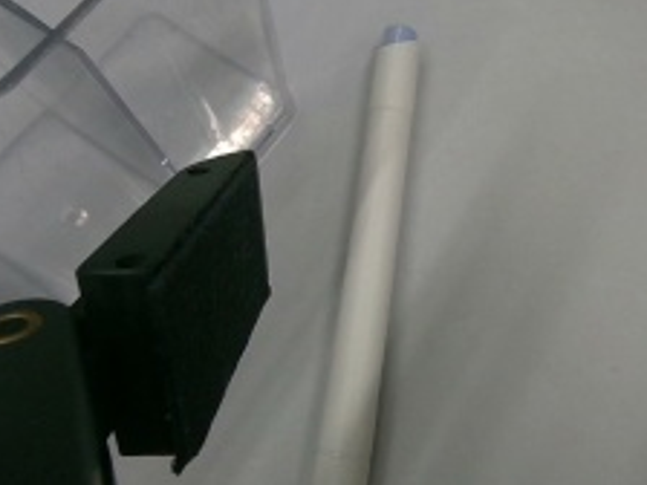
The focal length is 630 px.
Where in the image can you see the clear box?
[33, 62]

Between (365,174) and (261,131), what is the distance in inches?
1.33

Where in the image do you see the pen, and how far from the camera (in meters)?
(374, 293), 0.159 meters

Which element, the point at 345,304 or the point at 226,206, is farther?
the point at 345,304

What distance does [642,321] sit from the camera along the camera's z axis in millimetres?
161

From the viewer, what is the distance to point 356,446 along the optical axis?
0.495 ft

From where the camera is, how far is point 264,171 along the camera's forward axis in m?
0.184

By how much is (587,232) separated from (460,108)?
53 mm

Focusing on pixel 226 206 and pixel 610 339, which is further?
pixel 610 339

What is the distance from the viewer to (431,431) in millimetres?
160

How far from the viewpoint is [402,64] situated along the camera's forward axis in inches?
6.90

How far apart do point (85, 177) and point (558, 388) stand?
138mm

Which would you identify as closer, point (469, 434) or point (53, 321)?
point (53, 321)

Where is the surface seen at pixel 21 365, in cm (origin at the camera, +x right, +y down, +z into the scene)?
(-3.0, 1.3, 7.1)

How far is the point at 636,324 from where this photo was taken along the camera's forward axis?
16.1 centimetres

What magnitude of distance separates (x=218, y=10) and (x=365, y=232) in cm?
6.5

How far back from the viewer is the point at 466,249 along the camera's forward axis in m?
0.172

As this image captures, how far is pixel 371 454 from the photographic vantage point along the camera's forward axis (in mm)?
160

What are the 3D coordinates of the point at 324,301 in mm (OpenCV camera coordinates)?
(1, 16, 172)
